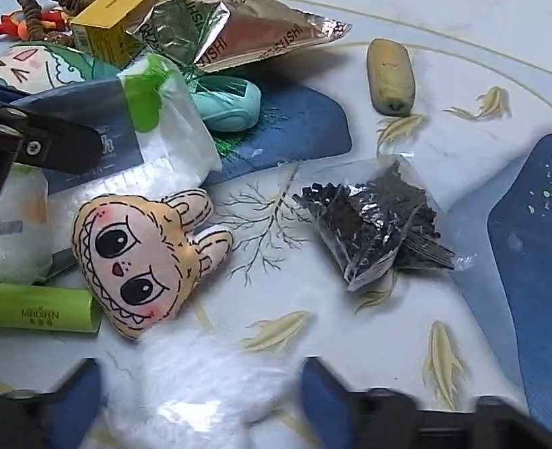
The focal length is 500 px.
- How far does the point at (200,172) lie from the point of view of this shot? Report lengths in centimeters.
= 19.7
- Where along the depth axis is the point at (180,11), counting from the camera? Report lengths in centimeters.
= 24.3
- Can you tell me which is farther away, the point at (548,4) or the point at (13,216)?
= point at (548,4)
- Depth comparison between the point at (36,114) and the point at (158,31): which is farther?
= point at (158,31)
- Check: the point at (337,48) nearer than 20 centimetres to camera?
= No.
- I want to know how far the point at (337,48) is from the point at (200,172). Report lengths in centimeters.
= 14.6
